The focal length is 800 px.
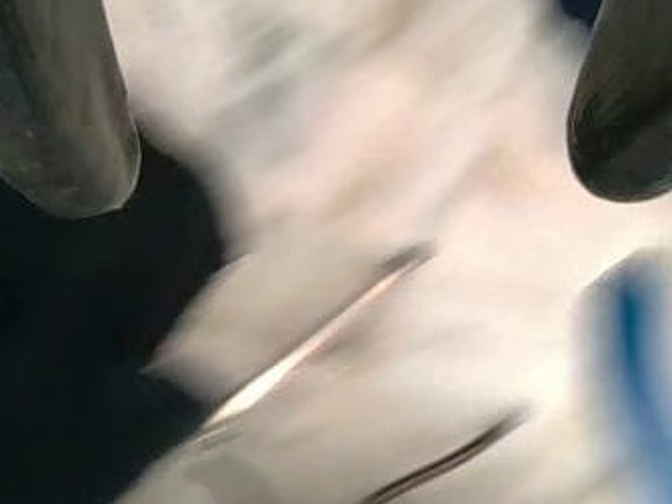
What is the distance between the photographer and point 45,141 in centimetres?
7.7

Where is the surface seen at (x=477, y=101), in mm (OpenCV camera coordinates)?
(163, -178, 946)

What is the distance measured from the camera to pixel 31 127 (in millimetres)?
73

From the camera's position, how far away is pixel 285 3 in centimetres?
94.4

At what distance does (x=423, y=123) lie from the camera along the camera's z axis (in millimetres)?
974

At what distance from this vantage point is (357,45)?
0.946m

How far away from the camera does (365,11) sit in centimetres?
92.4

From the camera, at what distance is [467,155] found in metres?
0.981

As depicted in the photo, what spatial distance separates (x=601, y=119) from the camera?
95mm

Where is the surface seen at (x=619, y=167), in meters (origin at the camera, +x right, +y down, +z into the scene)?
(0.033, -0.010, 0.096)

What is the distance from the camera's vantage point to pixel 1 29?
6.1cm

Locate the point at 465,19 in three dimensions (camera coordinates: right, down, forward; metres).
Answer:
(0.144, -0.264, 0.907)
